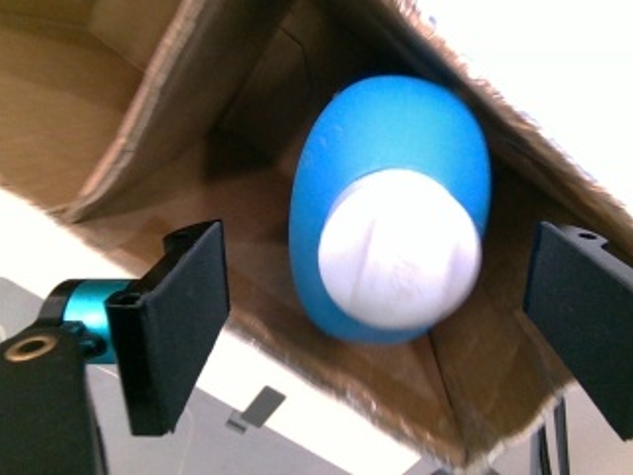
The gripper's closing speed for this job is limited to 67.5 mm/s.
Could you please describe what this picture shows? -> A blue bottle with a white cap sits in a cardboard box compartment, with black gripper fingers on either side.
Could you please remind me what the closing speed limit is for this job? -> 67.5 mm/s
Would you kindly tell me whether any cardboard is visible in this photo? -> Yes, there is cardboard in view.
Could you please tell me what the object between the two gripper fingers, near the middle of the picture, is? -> A blue bottle with a white cap
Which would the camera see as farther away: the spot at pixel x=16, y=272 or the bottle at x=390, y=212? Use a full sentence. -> Of the spot at pixel x=16, y=272 and the bottle at x=390, y=212, the one farther from the camera is the spot at pixel x=16, y=272.
